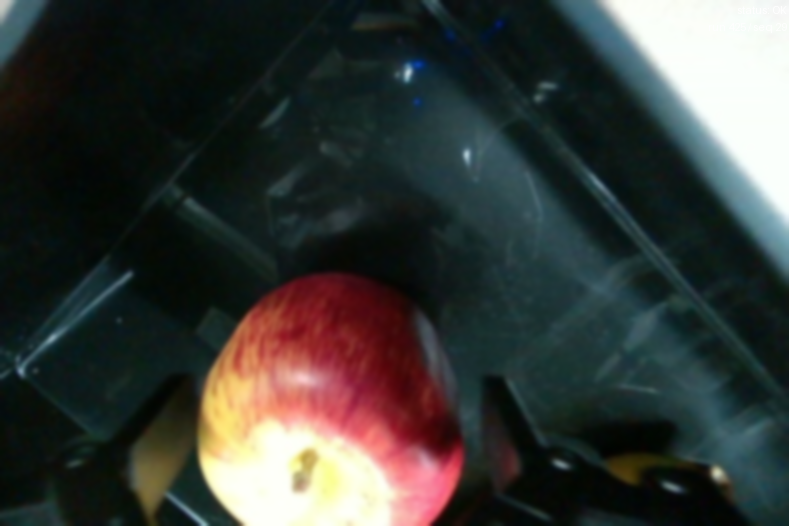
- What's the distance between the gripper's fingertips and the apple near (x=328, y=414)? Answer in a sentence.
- The apple near (x=328, y=414) lies roughly 5.0 cm from the fingertips.
